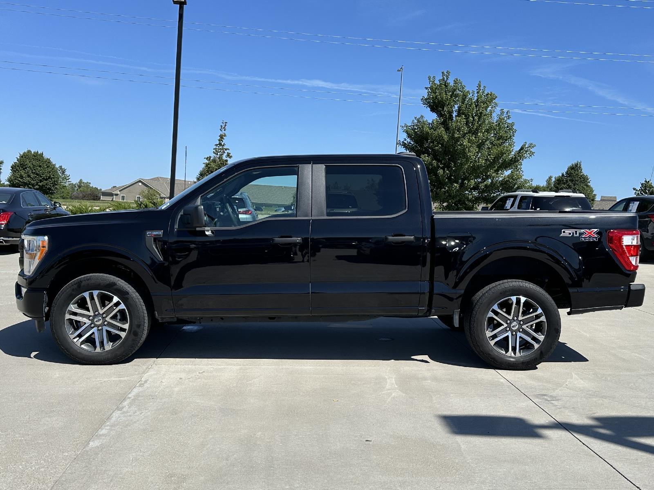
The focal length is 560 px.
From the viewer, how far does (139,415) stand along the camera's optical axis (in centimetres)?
402

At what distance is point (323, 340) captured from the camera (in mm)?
6316

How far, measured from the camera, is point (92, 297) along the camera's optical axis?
16.9ft

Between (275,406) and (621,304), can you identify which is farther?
(621,304)

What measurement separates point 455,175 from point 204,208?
25.2m

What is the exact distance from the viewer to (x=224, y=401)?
4.35 meters

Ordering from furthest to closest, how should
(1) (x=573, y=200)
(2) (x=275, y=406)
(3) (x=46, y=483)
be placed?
(1) (x=573, y=200), (2) (x=275, y=406), (3) (x=46, y=483)

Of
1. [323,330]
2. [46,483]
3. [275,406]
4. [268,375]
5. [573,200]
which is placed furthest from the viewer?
[573,200]

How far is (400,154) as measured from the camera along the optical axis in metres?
5.41

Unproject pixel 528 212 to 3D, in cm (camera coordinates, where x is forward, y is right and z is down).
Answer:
(532, 190, -30)

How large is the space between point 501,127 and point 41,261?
92.7 ft

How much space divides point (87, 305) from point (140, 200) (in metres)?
29.1

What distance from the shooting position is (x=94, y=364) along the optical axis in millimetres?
5246

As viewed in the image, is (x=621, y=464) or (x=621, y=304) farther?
(x=621, y=304)

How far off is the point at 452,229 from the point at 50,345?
4.26m

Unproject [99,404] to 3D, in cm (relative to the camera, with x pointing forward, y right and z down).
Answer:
(424, -171, 120)

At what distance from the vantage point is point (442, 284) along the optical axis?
518cm

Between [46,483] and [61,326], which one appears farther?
[61,326]

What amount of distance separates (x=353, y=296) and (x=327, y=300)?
241 mm

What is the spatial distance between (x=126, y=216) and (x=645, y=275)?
1141cm

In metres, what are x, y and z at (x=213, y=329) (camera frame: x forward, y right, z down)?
(6.77, -1.36, 1.02)

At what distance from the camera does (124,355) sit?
5203 mm

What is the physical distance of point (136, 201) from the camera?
3122 cm
